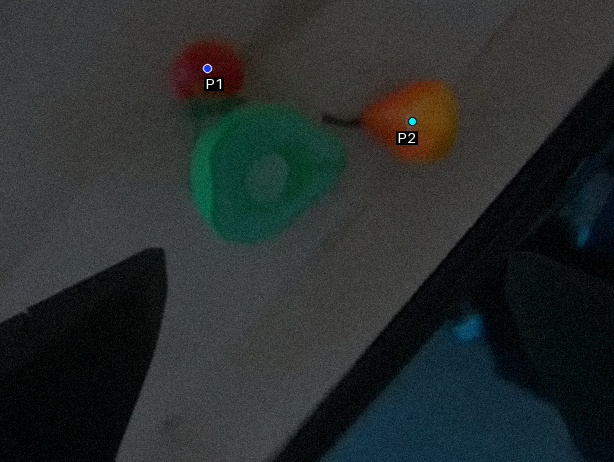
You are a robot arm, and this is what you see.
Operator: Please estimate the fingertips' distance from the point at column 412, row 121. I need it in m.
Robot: 0.106
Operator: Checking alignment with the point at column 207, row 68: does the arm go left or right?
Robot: left
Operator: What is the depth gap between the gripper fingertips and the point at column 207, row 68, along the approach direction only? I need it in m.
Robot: 0.096
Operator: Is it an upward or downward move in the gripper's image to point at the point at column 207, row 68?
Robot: up
